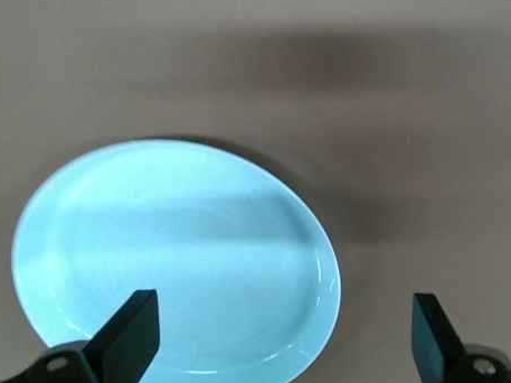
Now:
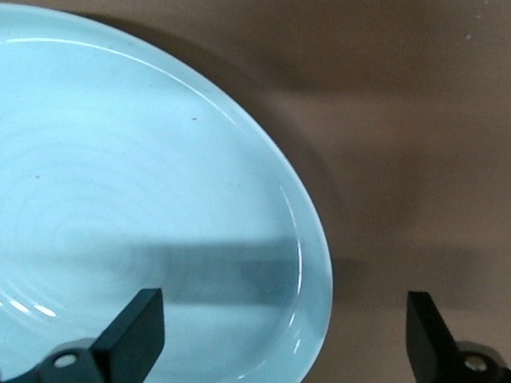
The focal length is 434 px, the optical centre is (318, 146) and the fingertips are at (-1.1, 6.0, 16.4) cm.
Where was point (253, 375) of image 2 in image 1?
[297, 343]
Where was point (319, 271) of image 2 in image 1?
[330, 270]
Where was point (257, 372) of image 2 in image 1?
[300, 340]
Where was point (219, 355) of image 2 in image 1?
[275, 334]
